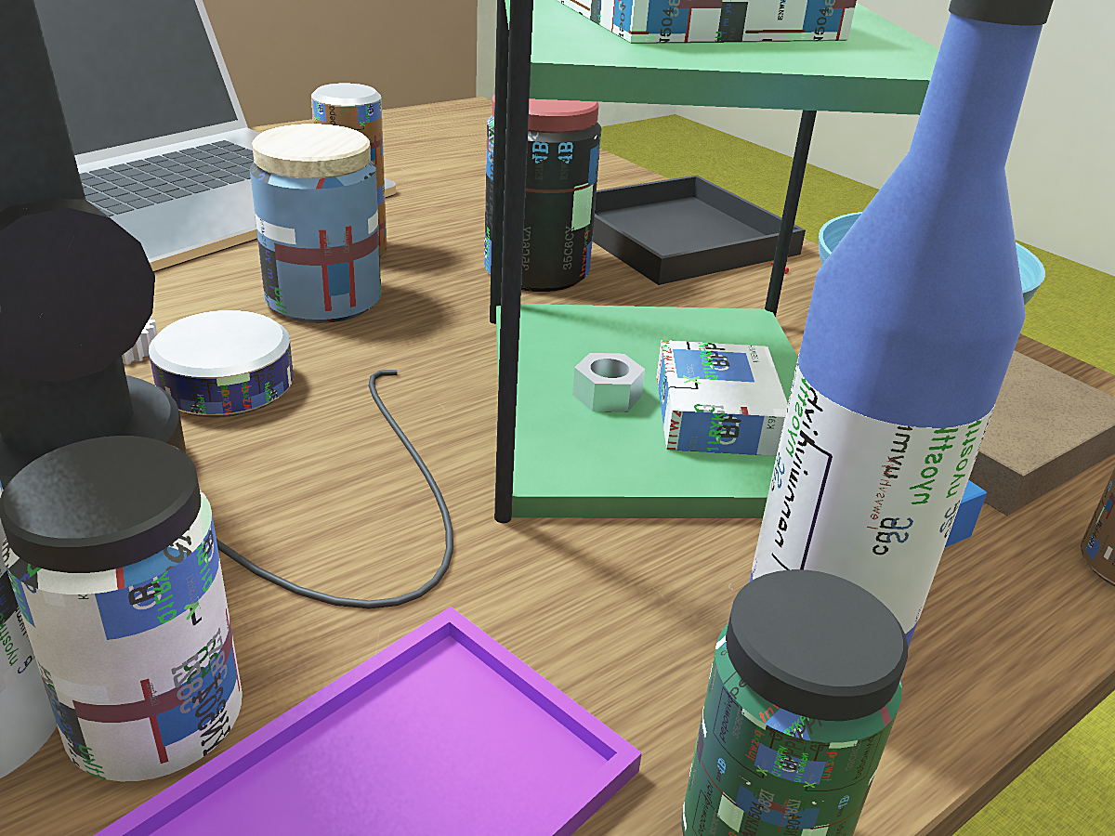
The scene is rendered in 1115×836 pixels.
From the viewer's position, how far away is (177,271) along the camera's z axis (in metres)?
0.772

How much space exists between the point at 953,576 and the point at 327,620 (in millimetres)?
323

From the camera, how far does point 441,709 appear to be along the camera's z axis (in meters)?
0.418

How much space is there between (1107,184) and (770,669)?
3.202 meters

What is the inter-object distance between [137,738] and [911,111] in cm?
40.8

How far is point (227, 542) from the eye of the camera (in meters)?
0.505

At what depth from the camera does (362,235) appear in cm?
69.1

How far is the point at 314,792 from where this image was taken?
38.0 centimetres

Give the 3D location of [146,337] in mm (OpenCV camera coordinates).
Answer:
(-275, -54, 651)

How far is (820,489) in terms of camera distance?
384 mm

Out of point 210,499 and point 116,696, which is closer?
point 116,696

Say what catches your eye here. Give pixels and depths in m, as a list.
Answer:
- can (222, 362): 0.589 m
- bottle (910, 333): 0.336 m

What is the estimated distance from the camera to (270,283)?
70.3 cm

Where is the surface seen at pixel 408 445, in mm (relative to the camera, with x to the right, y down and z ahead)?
(-89, 16, 581)

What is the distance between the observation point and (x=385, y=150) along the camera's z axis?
1055 mm

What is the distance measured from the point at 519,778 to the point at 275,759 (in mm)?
99

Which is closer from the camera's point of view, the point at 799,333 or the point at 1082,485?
the point at 1082,485

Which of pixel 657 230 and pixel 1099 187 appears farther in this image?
pixel 1099 187
